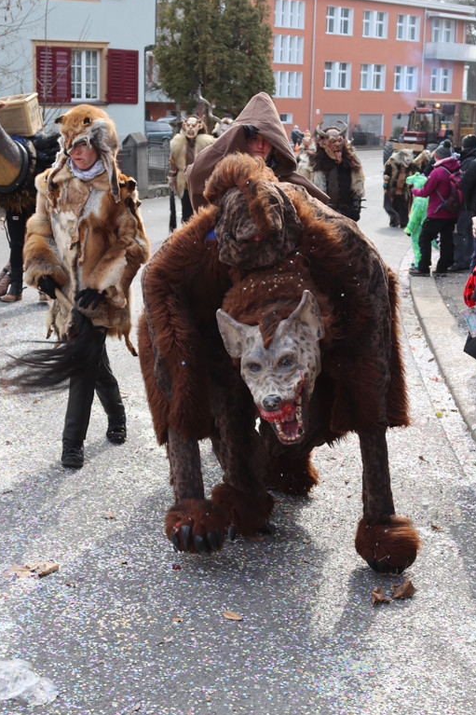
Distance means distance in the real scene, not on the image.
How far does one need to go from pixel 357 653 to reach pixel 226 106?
122 feet

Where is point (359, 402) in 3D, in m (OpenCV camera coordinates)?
(0.50, 0.18, 4.07)

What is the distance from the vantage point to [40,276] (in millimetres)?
5774

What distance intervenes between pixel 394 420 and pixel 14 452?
2586 mm

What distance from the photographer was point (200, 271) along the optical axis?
4.07 meters

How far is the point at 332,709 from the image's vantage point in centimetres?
328

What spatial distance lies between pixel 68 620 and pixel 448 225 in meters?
10.8

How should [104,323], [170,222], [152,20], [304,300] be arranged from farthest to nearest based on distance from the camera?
[152,20] > [170,222] > [104,323] > [304,300]

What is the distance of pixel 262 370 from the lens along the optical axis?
358cm

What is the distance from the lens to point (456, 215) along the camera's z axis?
13.6 metres

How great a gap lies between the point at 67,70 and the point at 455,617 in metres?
28.4

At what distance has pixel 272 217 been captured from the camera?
365 centimetres

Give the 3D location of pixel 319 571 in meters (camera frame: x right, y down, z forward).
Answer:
(0.36, 0.94, 4.34)

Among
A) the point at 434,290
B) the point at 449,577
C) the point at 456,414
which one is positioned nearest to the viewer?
the point at 449,577

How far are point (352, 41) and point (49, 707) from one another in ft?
188

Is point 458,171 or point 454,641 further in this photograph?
point 458,171

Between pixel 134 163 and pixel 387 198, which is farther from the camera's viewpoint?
pixel 134 163

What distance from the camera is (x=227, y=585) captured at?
4195 millimetres

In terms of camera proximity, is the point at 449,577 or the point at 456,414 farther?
the point at 456,414

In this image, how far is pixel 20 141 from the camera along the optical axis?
952 cm

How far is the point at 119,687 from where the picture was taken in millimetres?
3364

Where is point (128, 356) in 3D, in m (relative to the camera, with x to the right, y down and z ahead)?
(-0.98, -0.01, 8.70)

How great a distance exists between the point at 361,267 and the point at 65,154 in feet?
7.71
